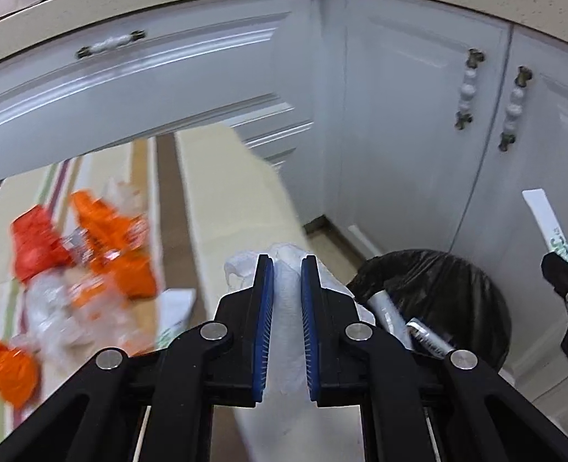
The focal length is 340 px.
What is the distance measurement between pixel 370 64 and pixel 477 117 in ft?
0.790

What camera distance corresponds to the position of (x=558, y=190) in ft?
1.094

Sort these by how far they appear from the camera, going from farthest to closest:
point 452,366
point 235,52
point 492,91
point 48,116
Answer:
point 235,52
point 48,116
point 492,91
point 452,366

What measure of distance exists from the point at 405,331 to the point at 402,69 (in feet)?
1.412

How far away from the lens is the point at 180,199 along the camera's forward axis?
0.323 m

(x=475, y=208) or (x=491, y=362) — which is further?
(x=475, y=208)

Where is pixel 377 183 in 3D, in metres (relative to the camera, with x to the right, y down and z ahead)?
(0.199, -0.098, 0.703)

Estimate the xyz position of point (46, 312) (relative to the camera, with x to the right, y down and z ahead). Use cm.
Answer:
(-16.5, 6.3, 19.1)

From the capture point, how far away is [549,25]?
226mm

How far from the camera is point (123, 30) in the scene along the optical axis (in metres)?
0.429

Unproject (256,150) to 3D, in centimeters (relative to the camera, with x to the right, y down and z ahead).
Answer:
(-6.1, -17.5, 73.1)

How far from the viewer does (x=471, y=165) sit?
1.496 feet

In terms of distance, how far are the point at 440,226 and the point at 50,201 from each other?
2.019ft

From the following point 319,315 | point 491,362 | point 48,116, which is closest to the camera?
point 319,315

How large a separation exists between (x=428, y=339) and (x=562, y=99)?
1.331 ft

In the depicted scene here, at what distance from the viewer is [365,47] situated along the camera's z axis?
1.793 feet

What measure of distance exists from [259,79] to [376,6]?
271 mm

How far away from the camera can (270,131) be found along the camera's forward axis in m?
0.718

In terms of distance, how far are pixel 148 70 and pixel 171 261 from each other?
0.402 metres

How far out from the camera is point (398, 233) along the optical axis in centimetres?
70.3

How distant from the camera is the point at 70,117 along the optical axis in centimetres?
47.6

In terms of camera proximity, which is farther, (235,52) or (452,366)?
(235,52)

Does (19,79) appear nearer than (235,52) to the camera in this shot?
Yes
